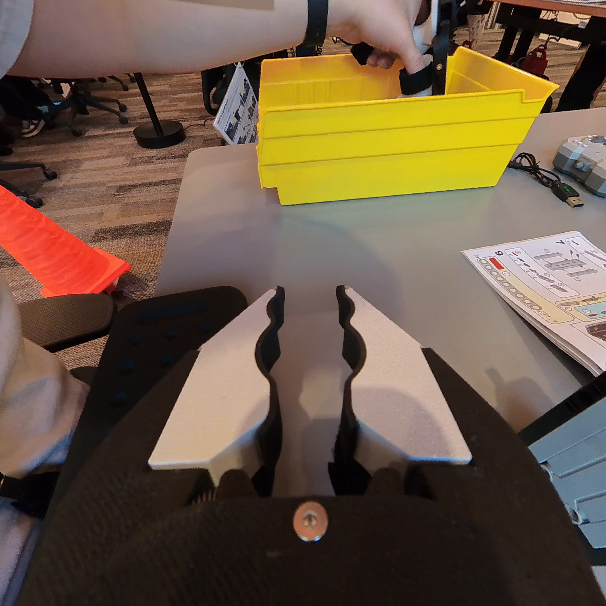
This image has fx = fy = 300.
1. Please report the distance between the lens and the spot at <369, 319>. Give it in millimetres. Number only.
106
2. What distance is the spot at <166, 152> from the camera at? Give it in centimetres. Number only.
231.9
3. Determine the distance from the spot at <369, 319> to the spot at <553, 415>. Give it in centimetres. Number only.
10.1
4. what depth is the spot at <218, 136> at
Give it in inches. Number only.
97.6
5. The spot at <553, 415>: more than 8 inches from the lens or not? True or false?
false
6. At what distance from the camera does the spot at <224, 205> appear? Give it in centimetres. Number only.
36.5
